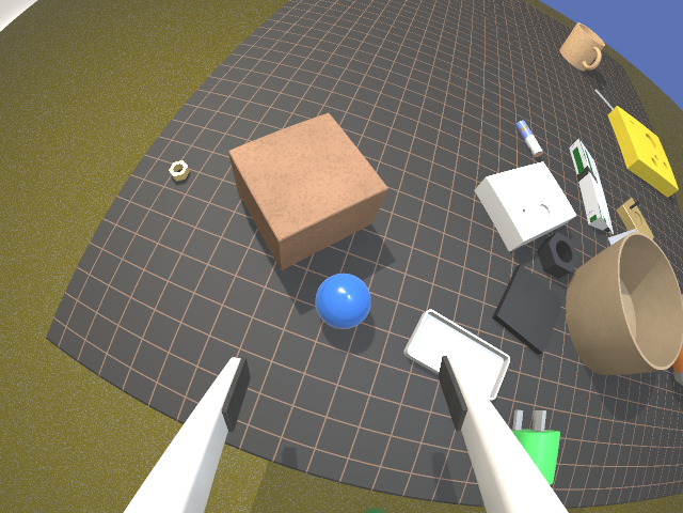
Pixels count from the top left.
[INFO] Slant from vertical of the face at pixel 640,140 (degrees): 89
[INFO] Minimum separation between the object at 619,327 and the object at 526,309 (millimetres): 12
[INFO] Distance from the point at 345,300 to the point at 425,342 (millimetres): 82
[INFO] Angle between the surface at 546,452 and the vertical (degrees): 88
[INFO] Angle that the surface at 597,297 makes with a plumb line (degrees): 3
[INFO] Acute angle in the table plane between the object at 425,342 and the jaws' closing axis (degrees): 30
